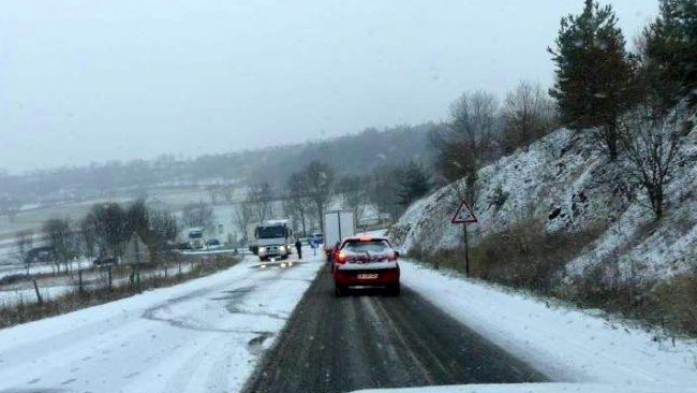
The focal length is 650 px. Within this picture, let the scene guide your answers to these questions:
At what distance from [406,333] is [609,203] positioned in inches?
675

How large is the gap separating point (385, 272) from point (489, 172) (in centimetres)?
3315

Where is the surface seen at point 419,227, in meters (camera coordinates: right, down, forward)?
(6.37, 2.72, 57.52)

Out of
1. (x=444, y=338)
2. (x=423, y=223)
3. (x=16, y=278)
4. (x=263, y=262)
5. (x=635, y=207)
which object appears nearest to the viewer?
(x=444, y=338)

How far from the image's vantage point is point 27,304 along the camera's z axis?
20650 mm

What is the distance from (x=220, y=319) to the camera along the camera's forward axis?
1383 cm

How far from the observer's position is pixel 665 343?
8.48 metres

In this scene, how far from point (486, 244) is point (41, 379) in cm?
2491

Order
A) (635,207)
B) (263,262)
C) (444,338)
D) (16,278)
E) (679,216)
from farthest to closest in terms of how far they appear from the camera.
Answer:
(16,278) > (263,262) > (635,207) > (679,216) > (444,338)

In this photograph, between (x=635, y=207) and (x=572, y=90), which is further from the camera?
(x=572, y=90)

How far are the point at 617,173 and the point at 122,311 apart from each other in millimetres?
19636

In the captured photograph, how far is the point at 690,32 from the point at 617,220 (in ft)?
25.2

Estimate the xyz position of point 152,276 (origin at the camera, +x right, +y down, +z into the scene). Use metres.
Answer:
(-9.51, 3.88, 31.72)

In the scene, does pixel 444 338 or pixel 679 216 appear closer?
pixel 444 338

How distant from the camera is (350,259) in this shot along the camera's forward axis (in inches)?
706

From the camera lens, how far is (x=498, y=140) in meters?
59.6

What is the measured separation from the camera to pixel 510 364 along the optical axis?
26.3ft

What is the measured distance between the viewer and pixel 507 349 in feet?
29.7

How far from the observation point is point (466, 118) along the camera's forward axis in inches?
3058

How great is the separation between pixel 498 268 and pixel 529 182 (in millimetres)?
16221

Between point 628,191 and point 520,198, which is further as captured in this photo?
point 520,198

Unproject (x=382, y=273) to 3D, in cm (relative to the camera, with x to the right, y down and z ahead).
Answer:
(93, 210, 1775)

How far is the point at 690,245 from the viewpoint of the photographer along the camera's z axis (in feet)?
46.0
